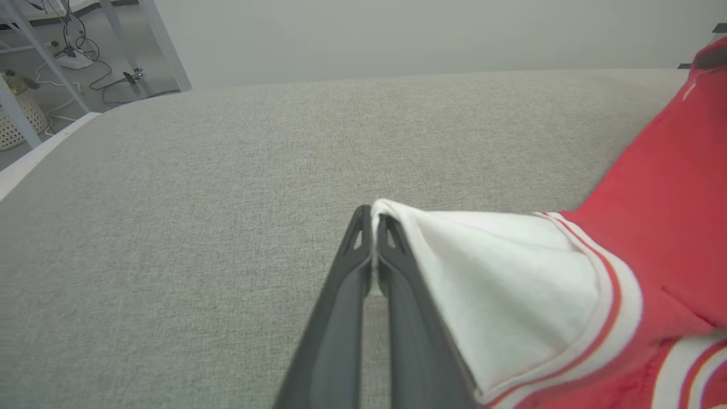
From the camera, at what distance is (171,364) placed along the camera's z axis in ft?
0.469

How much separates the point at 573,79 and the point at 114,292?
0.534 m

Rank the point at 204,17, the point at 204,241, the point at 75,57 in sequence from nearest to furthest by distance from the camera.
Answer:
the point at 204,241 < the point at 204,17 < the point at 75,57

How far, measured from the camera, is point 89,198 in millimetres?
226

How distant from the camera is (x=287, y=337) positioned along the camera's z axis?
0.151 meters

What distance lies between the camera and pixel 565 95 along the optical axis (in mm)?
323

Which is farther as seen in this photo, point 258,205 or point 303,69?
point 303,69

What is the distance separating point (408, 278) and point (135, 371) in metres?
0.166

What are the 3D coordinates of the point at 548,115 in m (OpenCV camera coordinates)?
(0.195, -0.084, 0.286)

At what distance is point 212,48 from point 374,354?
25.11 inches

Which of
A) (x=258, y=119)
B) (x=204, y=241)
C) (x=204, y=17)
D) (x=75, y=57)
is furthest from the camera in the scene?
(x=75, y=57)

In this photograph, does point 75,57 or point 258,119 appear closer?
point 258,119

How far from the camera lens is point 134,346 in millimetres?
148

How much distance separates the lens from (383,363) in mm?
143

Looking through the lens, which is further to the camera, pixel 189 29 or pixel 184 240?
pixel 189 29

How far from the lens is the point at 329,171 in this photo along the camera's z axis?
0.231 m

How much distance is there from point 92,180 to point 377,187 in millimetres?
260

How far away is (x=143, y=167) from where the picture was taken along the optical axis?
0.248 m

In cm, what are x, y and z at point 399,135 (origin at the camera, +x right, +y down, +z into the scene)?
(3.5, -5.8, 26.4)

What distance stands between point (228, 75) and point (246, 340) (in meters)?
0.601

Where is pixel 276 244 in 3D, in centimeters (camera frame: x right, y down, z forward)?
(-5.8, 3.3, 18.7)

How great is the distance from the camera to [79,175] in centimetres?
25.0

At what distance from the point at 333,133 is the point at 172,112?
0.204m
